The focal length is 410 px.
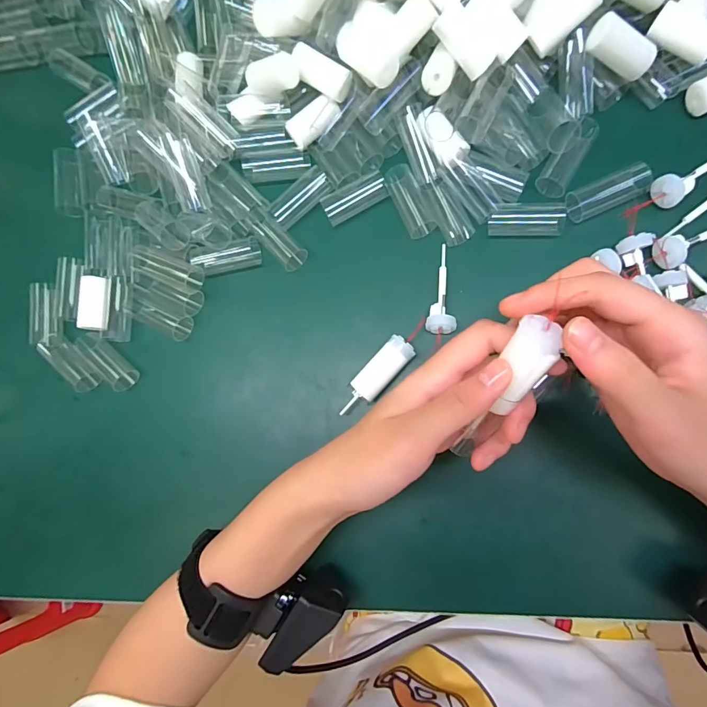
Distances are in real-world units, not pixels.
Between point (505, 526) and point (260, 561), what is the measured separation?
16.1cm

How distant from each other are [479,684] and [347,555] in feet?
0.64

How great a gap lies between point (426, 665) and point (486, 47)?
472 mm

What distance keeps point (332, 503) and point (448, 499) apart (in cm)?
11.2

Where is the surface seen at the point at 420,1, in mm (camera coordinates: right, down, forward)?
(44, -222, 271)

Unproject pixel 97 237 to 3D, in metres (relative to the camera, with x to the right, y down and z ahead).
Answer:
(-0.204, -0.091, 0.347)

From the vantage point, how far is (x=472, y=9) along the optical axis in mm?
263

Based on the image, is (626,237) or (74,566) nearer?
(626,237)

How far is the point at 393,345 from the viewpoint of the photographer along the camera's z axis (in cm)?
28.1

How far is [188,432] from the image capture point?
1.081ft

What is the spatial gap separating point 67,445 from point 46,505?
0.05 m

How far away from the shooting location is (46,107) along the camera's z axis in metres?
0.40

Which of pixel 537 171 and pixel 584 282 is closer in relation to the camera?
pixel 584 282

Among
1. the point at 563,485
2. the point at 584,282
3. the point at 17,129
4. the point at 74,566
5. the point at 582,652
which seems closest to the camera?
the point at 584,282

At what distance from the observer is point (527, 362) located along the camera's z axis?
0.18 metres

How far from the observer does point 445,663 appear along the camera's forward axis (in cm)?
34.2

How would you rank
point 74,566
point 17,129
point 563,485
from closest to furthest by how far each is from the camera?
point 563,485, point 74,566, point 17,129

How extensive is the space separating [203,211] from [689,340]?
0.32 m

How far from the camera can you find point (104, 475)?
0.33m

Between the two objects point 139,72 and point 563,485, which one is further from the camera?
point 139,72

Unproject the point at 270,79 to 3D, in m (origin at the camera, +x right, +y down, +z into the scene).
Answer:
(-0.056, -0.188, 0.298)

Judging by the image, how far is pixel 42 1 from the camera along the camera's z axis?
0.39 metres

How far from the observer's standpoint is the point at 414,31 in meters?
0.28
